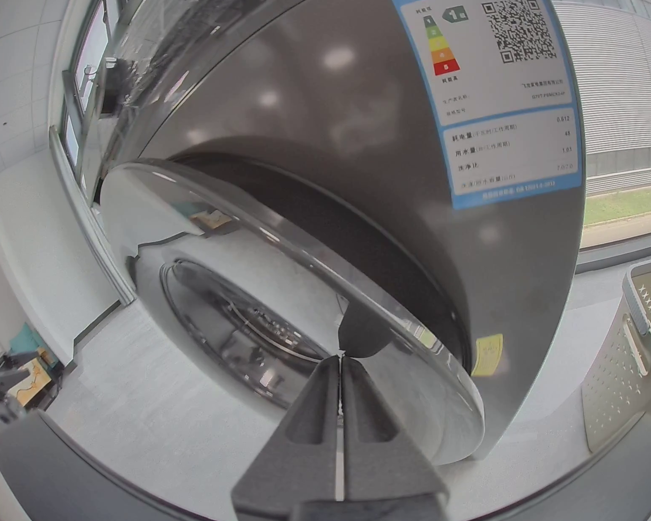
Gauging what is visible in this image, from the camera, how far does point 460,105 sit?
0.219ft

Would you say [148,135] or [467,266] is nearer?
[467,266]

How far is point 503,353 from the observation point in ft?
0.427

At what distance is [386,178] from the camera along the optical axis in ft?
0.320

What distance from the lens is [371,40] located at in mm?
63

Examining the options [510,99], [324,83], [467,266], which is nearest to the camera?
[510,99]

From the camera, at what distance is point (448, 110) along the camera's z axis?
0.229 ft

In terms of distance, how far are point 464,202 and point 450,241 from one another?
0.072ft

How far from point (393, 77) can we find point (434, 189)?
0.053 metres

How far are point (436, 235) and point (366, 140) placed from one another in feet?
0.193

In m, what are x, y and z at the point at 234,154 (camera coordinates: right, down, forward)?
(-0.056, -0.064, 0.119)

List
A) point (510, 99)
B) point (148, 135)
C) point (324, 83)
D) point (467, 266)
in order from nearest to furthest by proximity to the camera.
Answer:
point (510, 99) → point (324, 83) → point (467, 266) → point (148, 135)

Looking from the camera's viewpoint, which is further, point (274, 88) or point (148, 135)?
point (148, 135)

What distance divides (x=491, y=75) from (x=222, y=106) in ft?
0.447

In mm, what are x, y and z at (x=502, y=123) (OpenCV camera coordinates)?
(73, -55, 63)

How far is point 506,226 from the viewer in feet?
0.284

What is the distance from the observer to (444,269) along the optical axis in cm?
11.3

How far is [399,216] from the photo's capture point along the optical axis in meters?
0.106

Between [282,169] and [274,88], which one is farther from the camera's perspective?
[282,169]

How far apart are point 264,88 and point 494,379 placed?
270 mm

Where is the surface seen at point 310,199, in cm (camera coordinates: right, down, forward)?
(-0.8, -3.2, 11.4)

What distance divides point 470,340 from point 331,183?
143mm

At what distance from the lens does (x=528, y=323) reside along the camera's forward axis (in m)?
0.109
